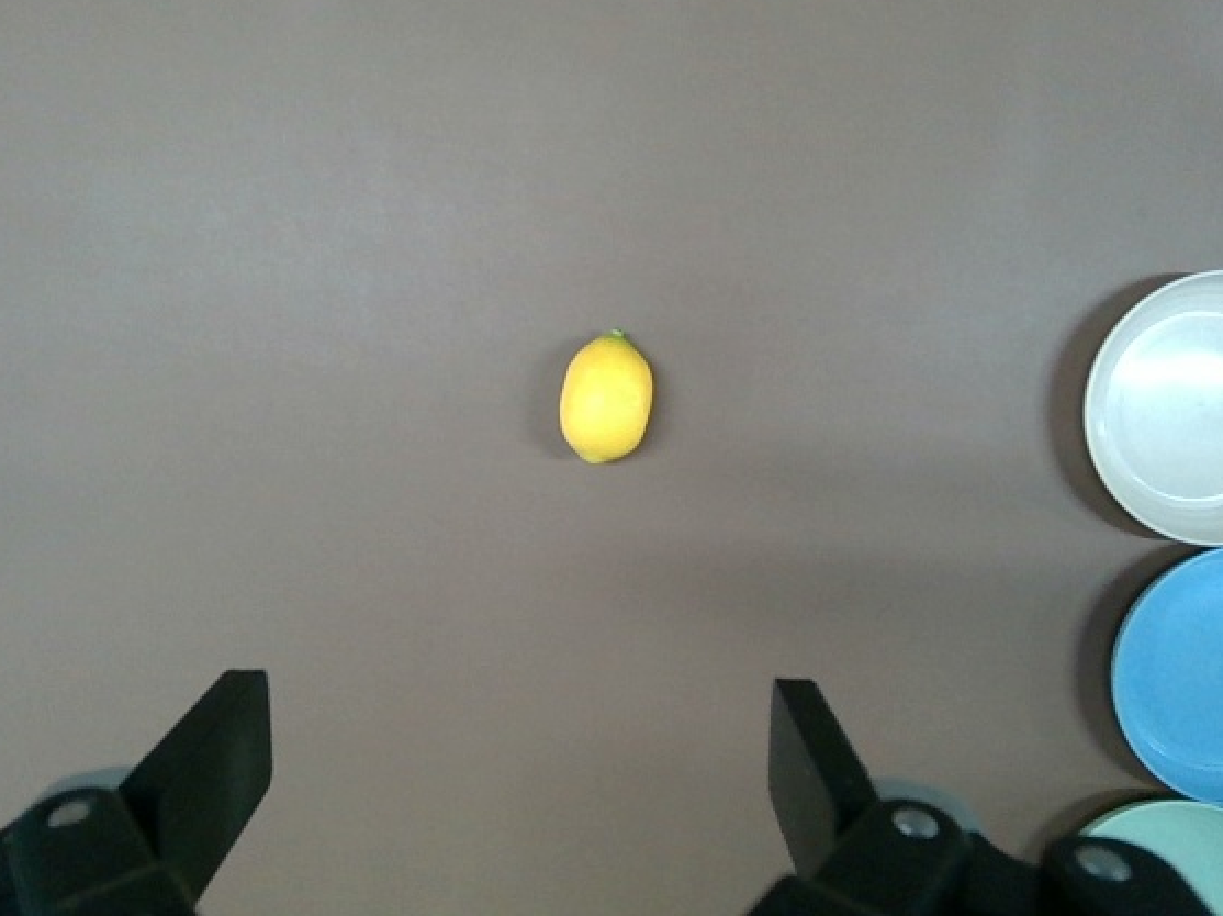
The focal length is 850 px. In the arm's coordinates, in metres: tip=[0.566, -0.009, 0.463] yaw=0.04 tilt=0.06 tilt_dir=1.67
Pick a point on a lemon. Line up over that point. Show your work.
Lemon: pixel (604, 405)
Spot straight below the gripper: (565, 461)
Gap right in the image ≈ 0.029 m
Gap up in the image ≈ 0.044 m
Image right, in the arm's axes = (cos(yaw), sin(yaw)) = (cos(0.04), sin(0.04)) = (0.999, 0.040)
Image up, in the arm's axes = (-sin(yaw), cos(yaw)) = (-0.040, 0.999)
Move = gap right × image right + gap up × image up = 0.029 × (0.999, 0.040) + 0.044 × (-0.040, 0.999) = (0.027, 0.045) m
Target = tip + move = (0.566, -0.009) + (0.027, 0.045) = (0.593, 0.036) m
Length of the move = √(0.027² + 0.045²) = 0.052 m
Already lined up (within 0.02 m)? 0.052 ≥ 0.02, so no
